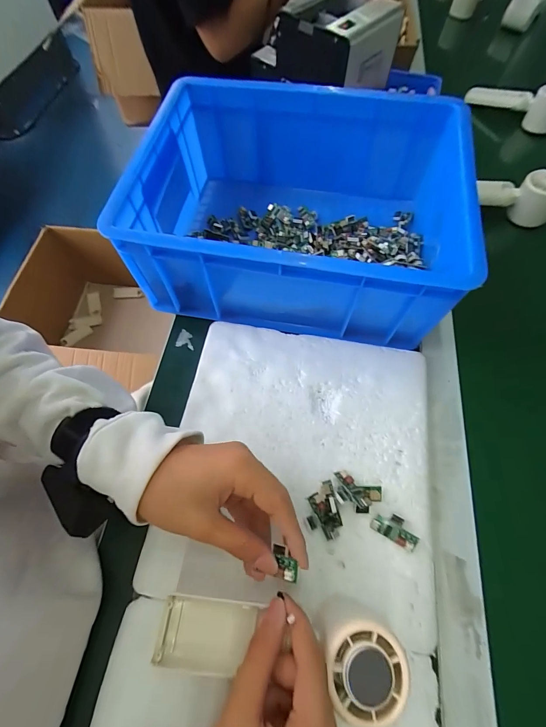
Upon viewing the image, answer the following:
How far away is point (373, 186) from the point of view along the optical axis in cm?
44.7

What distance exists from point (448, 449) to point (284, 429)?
174 millimetres

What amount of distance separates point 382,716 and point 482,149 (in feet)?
2.865

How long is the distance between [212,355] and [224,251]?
126mm

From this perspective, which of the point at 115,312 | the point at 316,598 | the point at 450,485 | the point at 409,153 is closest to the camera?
the point at 316,598

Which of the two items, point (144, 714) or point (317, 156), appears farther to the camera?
point (317, 156)

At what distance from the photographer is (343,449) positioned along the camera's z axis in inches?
12.45

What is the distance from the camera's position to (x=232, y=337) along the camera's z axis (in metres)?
0.371

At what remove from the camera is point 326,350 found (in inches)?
14.27

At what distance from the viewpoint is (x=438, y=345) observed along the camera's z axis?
37.7 cm

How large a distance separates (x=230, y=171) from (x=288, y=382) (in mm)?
338

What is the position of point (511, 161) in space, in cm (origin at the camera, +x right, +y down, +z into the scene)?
(47.5, -40.2, 63.6)

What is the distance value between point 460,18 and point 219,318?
1030mm

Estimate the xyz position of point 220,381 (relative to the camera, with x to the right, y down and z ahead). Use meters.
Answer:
(-0.056, 0.019, 0.345)

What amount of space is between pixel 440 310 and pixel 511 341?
43.7 centimetres

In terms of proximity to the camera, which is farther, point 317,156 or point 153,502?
point 317,156

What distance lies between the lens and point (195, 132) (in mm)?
409

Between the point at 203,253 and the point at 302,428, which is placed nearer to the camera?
the point at 203,253

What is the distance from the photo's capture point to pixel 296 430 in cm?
32.2

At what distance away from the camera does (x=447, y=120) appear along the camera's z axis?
1.177 ft

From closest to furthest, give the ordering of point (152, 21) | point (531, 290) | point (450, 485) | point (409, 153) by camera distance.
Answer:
1. point (450, 485)
2. point (409, 153)
3. point (531, 290)
4. point (152, 21)

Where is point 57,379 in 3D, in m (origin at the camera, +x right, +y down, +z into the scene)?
(-0.178, 0.014, 0.263)

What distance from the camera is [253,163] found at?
45.4 centimetres
